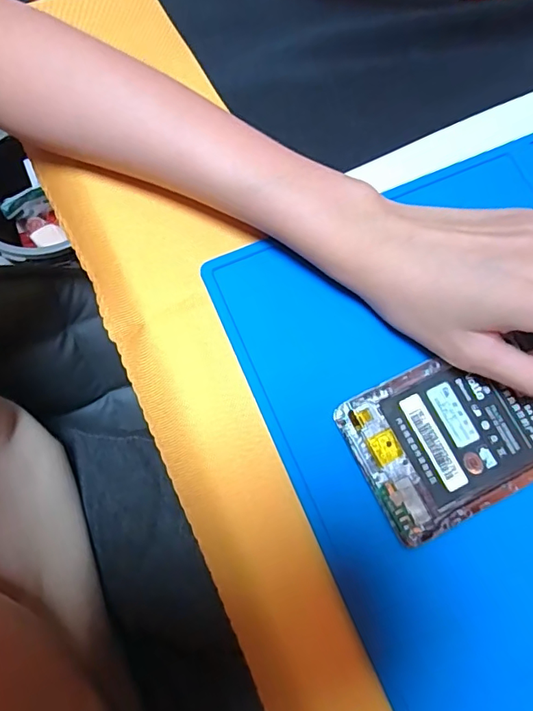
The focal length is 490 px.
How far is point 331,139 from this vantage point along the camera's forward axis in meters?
0.28

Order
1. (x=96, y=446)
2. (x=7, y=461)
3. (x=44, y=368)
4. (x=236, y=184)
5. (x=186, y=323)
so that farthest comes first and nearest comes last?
1. (x=44, y=368)
2. (x=96, y=446)
3. (x=7, y=461)
4. (x=186, y=323)
5. (x=236, y=184)

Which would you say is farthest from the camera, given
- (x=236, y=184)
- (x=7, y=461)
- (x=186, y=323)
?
(x=7, y=461)

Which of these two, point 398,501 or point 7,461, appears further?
point 7,461

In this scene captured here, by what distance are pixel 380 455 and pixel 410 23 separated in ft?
0.85

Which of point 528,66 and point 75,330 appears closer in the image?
point 528,66

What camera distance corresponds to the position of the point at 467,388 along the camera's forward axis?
251 millimetres

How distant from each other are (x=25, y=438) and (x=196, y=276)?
0.671 feet

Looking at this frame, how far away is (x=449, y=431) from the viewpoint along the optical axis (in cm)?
24.7

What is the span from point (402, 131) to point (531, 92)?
85mm

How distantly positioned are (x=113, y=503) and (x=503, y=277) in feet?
1.02

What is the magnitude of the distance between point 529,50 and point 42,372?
46.3cm

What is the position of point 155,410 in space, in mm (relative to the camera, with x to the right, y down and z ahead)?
(-59, 28, 254)

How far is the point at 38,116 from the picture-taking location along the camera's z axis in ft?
0.75

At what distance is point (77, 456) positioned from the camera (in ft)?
1.33

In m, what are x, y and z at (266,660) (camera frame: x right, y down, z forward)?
(-0.002, 0.141, 0.238)

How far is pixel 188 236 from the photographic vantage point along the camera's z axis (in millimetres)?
258

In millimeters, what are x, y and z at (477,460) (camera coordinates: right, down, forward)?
(98, 48, 244)

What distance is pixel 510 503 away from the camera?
0.24 metres

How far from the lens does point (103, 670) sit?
1.166 feet

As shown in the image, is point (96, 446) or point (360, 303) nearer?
point (360, 303)

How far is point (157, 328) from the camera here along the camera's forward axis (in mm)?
250

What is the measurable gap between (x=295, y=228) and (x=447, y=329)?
8.2cm
